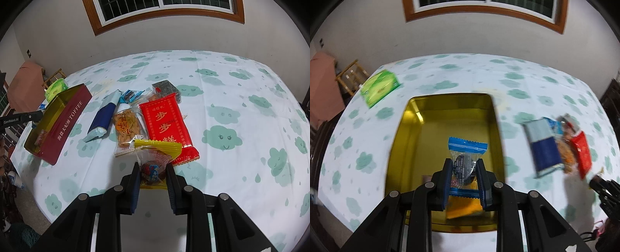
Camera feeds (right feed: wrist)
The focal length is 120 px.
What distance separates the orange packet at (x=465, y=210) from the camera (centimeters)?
13.5 cm
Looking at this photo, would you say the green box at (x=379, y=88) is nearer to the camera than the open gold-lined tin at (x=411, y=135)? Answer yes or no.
no
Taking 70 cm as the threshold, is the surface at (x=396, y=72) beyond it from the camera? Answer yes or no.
no
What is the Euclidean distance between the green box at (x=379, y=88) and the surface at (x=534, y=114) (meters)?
0.450 m
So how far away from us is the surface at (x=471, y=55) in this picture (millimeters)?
441 mm
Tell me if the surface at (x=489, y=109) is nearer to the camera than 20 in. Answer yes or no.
yes
